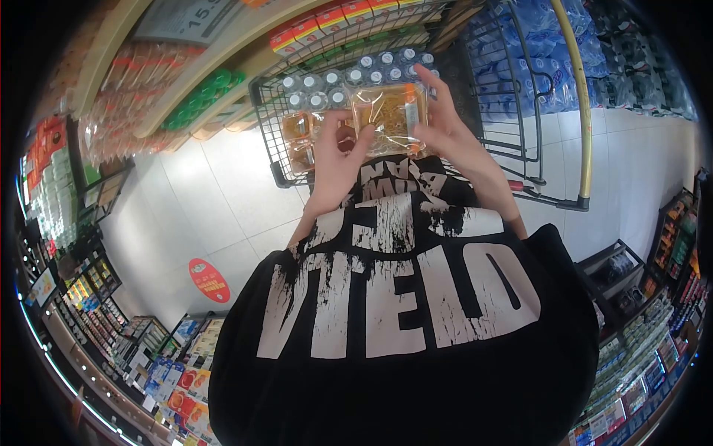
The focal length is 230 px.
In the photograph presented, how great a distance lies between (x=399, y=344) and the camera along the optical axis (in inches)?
6.74

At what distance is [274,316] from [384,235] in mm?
157

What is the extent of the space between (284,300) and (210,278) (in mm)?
2287

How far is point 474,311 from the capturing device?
179 millimetres

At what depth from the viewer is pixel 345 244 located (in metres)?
0.25

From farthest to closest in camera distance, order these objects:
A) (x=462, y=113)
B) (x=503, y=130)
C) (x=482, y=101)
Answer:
(x=503, y=130), (x=482, y=101), (x=462, y=113)

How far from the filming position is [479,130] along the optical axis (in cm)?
50.9

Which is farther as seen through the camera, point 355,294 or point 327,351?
point 355,294

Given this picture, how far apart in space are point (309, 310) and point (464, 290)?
0.476 ft

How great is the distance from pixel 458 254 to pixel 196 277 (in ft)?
8.62

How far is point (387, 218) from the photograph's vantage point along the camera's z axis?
0.29 metres

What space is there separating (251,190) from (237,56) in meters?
0.99

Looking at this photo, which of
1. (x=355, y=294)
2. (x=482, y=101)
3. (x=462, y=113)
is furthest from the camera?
(x=482, y=101)

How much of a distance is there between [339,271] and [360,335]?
66 millimetres

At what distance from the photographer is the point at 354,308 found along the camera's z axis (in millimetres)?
204

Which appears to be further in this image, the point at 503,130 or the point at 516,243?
the point at 503,130

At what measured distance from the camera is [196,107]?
1.677ft

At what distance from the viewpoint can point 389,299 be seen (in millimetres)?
215

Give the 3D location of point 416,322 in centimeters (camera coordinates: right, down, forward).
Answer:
(4.5, 7.9, 18.8)

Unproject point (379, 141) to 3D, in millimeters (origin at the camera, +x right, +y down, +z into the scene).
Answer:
(18, -117, 280)

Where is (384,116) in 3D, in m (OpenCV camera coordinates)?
(0.024, -0.147, 0.265)

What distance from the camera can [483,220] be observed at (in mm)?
248

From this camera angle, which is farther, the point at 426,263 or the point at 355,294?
the point at 426,263
